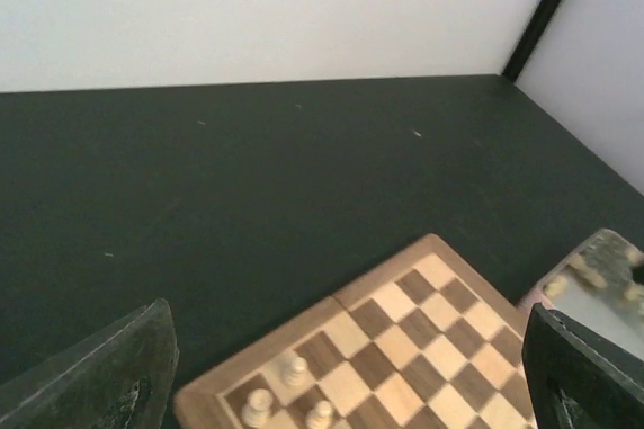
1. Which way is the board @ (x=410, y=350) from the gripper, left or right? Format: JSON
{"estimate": "right"}
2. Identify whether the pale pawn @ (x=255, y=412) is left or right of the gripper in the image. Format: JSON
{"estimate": "left"}
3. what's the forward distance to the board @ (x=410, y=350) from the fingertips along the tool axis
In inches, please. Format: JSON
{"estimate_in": 7.6}
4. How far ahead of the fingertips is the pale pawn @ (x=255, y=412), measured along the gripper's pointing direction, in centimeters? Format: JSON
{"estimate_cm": 11.8}
